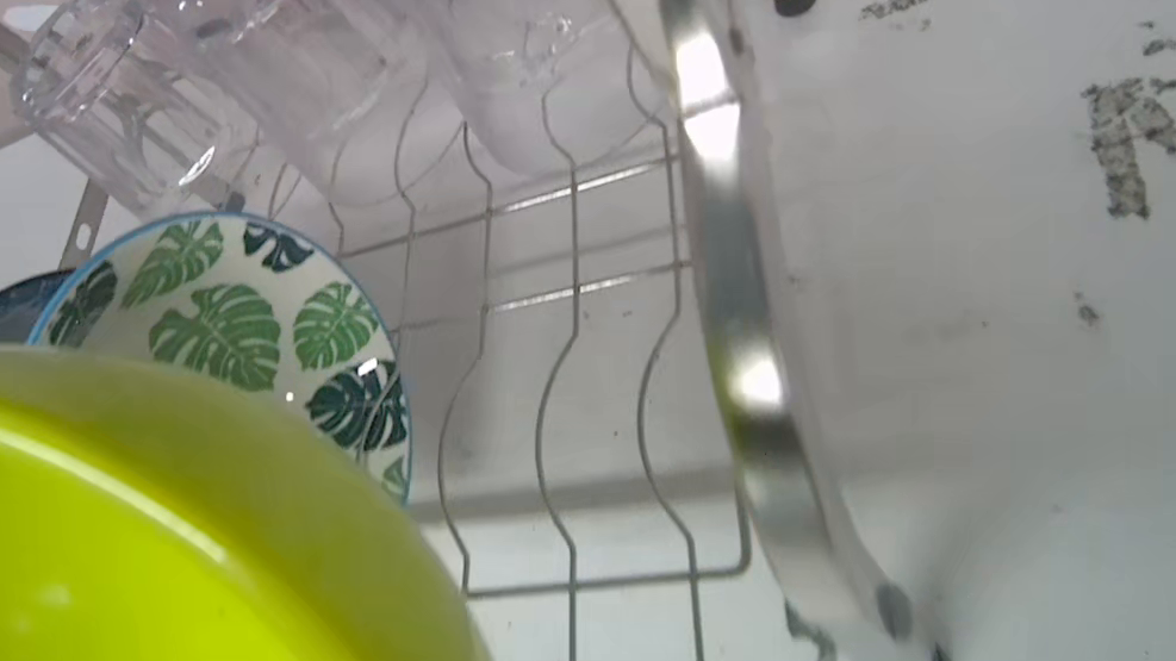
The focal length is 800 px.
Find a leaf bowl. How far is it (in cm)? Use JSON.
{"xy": [217, 291], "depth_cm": 27.3}
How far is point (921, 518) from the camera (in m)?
0.23
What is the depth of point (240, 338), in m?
0.28
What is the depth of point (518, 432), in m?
0.30
